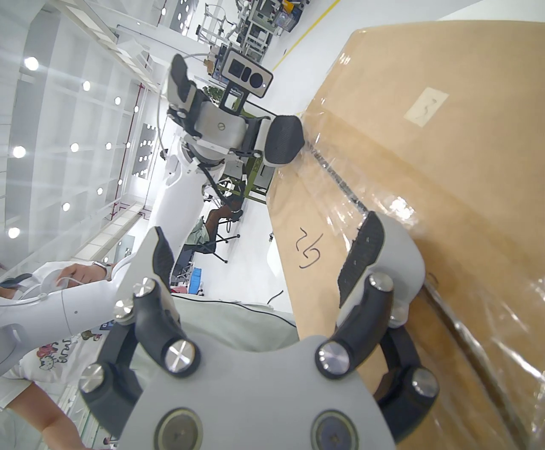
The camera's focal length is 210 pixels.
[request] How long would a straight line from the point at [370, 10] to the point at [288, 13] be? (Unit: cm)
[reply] 243.9
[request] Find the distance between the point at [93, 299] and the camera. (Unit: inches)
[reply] 15.1
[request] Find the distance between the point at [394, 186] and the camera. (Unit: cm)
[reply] 12.0
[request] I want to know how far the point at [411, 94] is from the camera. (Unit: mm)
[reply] 122
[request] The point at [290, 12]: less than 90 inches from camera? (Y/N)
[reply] N
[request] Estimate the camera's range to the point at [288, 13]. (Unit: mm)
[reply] 3109
